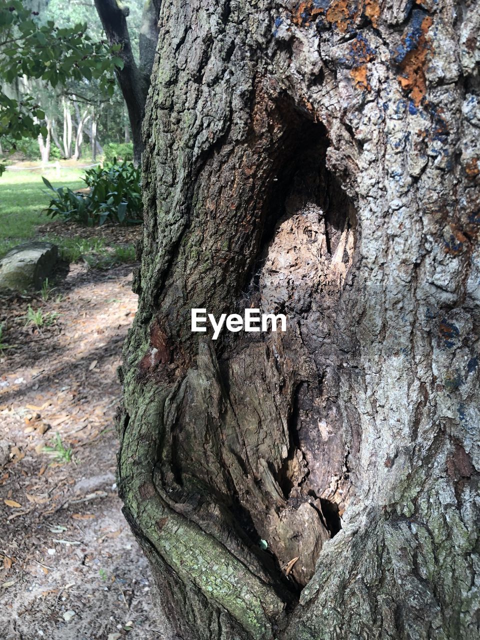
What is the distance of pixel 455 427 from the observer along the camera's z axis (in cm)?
137

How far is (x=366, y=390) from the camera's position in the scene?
1.58m

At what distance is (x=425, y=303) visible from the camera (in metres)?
1.36

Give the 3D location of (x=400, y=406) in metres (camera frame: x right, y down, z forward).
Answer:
(0.47, 0.25, 1.47)

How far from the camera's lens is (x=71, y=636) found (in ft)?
6.29

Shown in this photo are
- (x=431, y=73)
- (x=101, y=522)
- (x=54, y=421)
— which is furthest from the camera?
(x=54, y=421)

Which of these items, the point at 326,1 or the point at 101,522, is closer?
the point at 326,1

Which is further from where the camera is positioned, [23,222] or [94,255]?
[23,222]

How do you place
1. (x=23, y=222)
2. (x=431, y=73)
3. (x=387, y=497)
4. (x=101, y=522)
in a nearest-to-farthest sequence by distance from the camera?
(x=431, y=73)
(x=387, y=497)
(x=101, y=522)
(x=23, y=222)

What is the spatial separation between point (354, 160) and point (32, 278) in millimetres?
4297

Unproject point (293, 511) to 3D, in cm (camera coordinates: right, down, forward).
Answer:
(19, 69, 181)

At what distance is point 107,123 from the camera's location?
37312 mm

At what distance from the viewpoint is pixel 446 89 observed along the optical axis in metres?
1.16

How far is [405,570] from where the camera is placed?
1.35 m

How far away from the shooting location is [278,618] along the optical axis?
146cm

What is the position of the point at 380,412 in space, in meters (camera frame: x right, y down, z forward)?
(0.43, 0.28, 1.54)

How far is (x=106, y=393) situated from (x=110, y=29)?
20.9 ft

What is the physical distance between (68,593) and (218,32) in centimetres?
221

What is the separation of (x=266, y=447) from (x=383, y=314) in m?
0.75

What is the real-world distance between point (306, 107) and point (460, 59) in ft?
1.52

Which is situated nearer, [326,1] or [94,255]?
[326,1]

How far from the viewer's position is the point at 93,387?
356 centimetres

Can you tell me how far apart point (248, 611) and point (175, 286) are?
3.68ft
